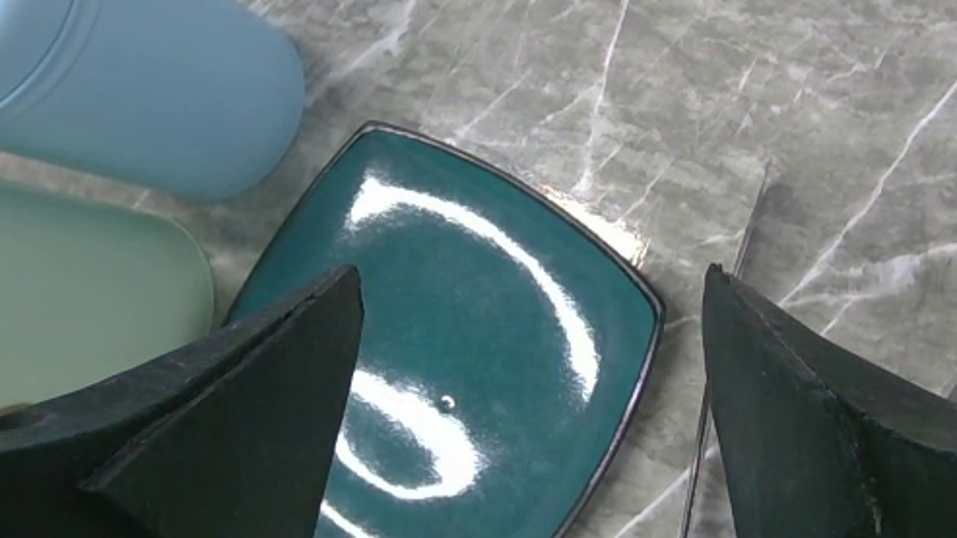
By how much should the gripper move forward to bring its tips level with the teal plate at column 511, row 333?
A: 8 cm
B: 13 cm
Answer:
A
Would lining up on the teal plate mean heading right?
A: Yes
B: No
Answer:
B
